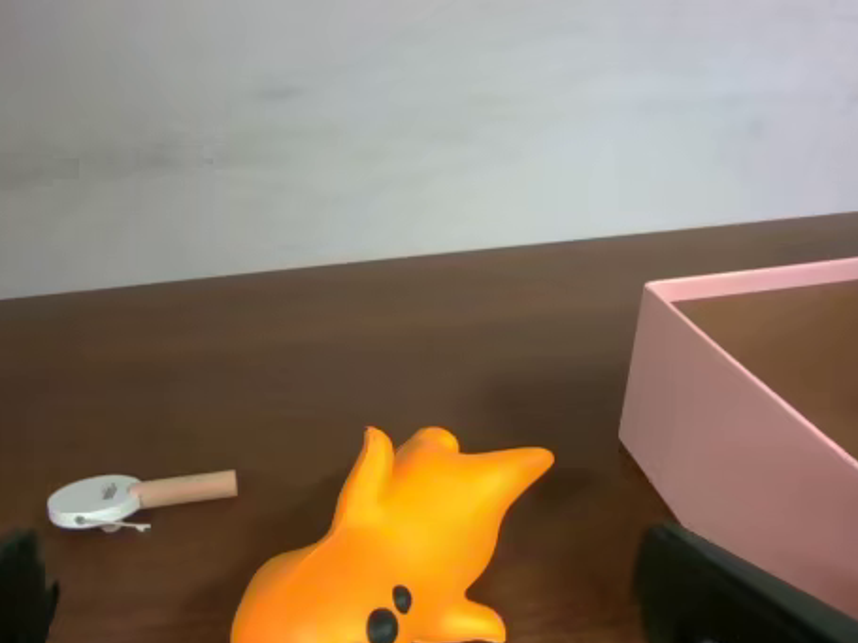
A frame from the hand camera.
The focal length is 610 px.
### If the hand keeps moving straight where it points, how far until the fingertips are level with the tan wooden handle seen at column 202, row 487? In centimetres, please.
19.9 cm from the fingertips.

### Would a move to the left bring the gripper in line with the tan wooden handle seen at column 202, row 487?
yes

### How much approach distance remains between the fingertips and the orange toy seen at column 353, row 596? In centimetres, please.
The orange toy seen at column 353, row 596: 8.2 cm.

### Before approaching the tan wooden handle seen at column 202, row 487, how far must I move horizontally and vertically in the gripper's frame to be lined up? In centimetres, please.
You'd move 8.1 cm left and 15.1 cm down.

